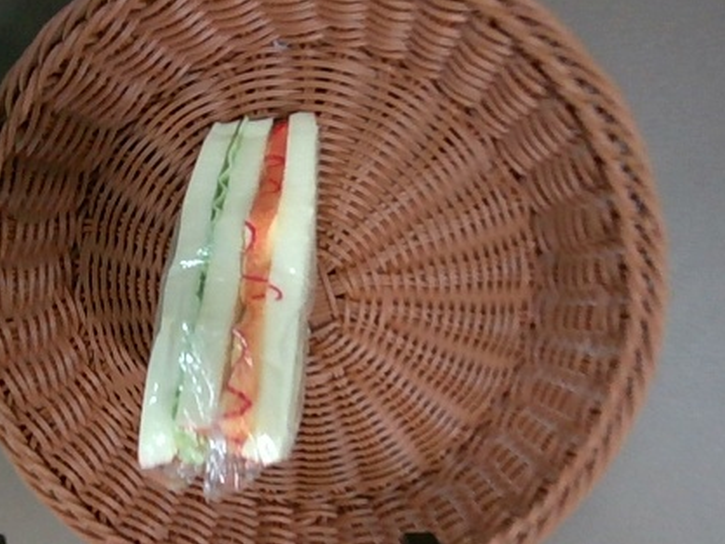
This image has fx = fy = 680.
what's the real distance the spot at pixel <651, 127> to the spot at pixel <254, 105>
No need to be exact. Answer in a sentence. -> Measured point to point, the spot at pixel <651, 127> and the spot at pixel <254, 105> are 7 inches apart.
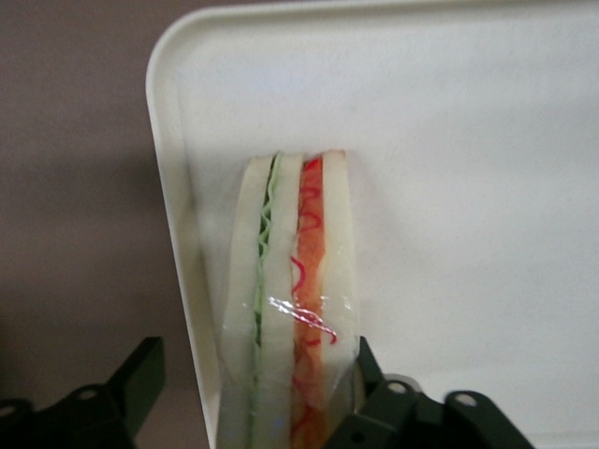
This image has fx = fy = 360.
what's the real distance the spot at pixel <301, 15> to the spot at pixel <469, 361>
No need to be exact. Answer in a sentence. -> Measured point to point, the spot at pixel <301, 15> and the spot at pixel <469, 361> are 8 inches apart.
